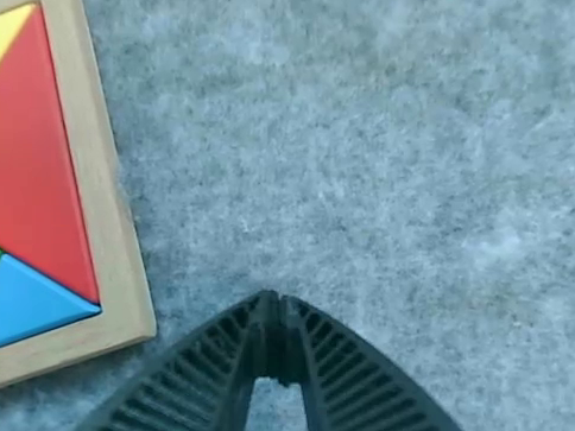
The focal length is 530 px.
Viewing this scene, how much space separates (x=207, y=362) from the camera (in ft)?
0.33

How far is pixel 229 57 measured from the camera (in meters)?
0.16

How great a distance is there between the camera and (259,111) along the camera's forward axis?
15.8cm

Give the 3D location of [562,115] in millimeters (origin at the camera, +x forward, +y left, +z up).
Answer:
(141, -74, 27)

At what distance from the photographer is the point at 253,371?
0.11 metres

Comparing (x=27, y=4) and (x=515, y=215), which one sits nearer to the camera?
(x=515, y=215)

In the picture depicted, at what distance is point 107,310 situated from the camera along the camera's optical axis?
0.479 feet

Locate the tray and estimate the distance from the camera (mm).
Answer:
(115, 264), 148 mm

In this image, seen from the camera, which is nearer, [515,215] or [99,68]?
[515,215]

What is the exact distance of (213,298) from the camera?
14.9 cm

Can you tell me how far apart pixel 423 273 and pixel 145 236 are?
79mm

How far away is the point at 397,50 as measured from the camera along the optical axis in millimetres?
154

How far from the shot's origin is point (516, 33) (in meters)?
0.15

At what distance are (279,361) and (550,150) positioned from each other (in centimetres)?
9.0

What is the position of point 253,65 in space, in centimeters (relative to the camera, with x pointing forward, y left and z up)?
(16.2, 1.0, 4.5)

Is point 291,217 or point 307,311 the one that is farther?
point 291,217

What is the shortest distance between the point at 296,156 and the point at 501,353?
2.97 inches

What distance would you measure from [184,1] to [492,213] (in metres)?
0.11
